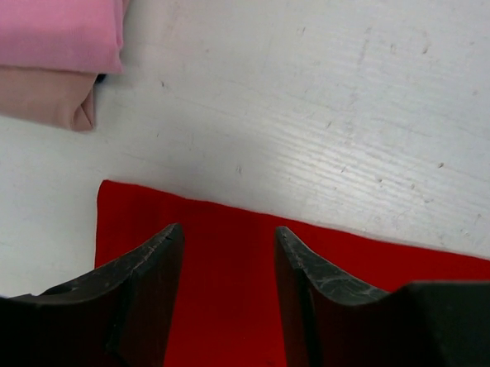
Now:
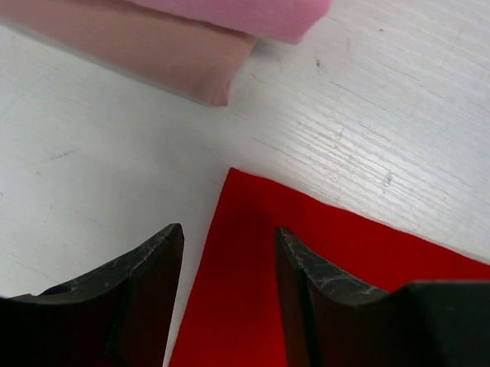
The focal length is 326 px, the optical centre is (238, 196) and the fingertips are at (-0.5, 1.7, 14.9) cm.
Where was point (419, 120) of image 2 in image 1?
[253, 116]
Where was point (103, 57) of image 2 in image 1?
out of view
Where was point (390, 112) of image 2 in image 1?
[228, 114]
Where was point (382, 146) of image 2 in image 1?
[228, 143]
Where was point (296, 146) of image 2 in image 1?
[158, 154]
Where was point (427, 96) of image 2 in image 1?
[255, 96]
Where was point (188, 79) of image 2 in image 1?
[44, 112]
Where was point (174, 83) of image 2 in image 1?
[35, 116]
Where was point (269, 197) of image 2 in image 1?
[143, 200]
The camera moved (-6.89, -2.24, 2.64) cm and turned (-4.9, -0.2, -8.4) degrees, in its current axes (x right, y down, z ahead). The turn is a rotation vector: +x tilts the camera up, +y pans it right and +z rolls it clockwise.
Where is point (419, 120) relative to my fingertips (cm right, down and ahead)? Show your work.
Same point in image 1: (253, 116)
Lens distortion: small
Corrected for the turn = (253, 116) rotated by (4.9, 0.2, 8.4) degrees = (268, 89)
Disparity in x = 268 - 419 = -151 px
Pixels from centre = 268 - 238 = 30 px
Depth = (focal length * move right - pixels from centre * move ahead) / disparity = (326 * (-6.89) - 30 * 2.64) / (-151) = (-2246.14 - 79.2) / (-151) = -2325.34 / (-151) = 15.4 cm
Right of the camera ~ 8.7 cm
Down from the camera ~ -3.7 cm
Offset = (right, down, depth) - fingertips = (8.7, -3.7, 15.4) - (-0.5, 1.7, 14.9) = (9.2, -5.4, 0.5) cm
Is that point where the fingertips would close? no
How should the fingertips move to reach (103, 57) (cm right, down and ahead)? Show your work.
Same point in image 1: out of view, so can't triangulate
Depth by eye ~ 13.1 cm
Right of the camera = (x - centre x) * depth / focal length = (103 - 238) * 13.1 / 326 = -5.4 cm
Down from the camera = (y - centre y) * depth / focal length = (57 - 196) * 13.1 / 326 = -5.6 cm
Offset = (right, down, depth) - fingertips = (-5.4, -5.6, 13.1) - (-0.5, 1.7, 14.9) = (-4.9, -7.3, -1.8) cm
Is that point where the fingertips would close? no
